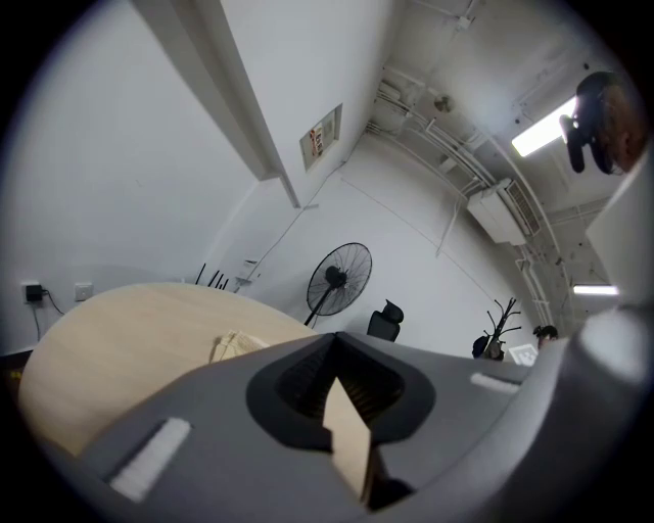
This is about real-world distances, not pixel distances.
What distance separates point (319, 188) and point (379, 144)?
1150mm

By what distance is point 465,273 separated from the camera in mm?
1790

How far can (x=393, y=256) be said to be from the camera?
1773 mm

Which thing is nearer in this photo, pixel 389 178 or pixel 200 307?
pixel 200 307

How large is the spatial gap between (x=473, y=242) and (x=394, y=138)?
1.903 metres

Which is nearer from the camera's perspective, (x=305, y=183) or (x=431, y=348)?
(x=305, y=183)

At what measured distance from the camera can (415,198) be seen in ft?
5.981

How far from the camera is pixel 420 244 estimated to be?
179.4 centimetres

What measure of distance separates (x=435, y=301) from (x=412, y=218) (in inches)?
44.92

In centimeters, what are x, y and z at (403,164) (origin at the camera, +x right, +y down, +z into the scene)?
(100.5, -132.1, 183.9)

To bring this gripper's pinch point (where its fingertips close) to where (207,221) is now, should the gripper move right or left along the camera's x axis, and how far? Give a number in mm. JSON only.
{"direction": "left", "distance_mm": 770}

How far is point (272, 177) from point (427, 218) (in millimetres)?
1895

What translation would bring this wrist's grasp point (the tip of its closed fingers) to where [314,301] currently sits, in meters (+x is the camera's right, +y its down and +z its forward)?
(-0.156, 0.321, 1.204)

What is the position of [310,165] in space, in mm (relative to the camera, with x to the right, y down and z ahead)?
(-194, -865, 1290)

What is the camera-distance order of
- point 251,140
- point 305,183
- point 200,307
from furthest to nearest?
point 305,183 → point 251,140 → point 200,307

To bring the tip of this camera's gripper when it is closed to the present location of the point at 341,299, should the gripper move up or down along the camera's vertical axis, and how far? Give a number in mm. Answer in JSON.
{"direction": "down", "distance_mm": 363}

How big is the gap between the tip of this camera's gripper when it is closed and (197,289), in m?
0.573

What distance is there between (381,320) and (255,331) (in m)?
1.149

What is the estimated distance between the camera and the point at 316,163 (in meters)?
1.330

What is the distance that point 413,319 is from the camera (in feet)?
5.685

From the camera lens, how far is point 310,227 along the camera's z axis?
5.726 feet

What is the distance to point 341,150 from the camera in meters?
1.586

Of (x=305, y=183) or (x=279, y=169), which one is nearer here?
(x=279, y=169)

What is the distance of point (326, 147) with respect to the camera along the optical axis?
130.8cm

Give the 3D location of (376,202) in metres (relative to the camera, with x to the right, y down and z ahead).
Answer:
(0.562, -0.701, 1.802)

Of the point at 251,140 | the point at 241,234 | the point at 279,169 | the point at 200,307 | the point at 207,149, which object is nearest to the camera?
the point at 200,307

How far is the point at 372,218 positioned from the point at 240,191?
55.94 inches
